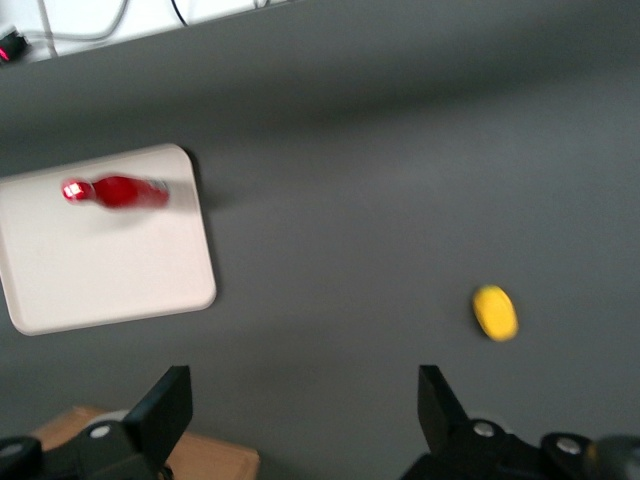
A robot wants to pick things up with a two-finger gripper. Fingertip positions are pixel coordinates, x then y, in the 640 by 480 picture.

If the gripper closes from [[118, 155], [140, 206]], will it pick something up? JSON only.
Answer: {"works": false, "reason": "slips"}

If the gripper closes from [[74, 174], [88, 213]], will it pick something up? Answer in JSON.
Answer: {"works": true}

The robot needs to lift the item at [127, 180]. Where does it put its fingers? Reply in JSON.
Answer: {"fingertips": [[83, 162], [106, 216]]}

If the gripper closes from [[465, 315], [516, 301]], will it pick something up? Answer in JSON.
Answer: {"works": true}

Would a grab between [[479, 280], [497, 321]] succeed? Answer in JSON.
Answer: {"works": false, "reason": "finger_hits_object"}

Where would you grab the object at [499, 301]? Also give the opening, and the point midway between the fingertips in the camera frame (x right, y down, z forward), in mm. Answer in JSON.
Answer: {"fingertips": [[468, 317], [514, 303]], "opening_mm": 71, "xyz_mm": [253, 107, 582]}

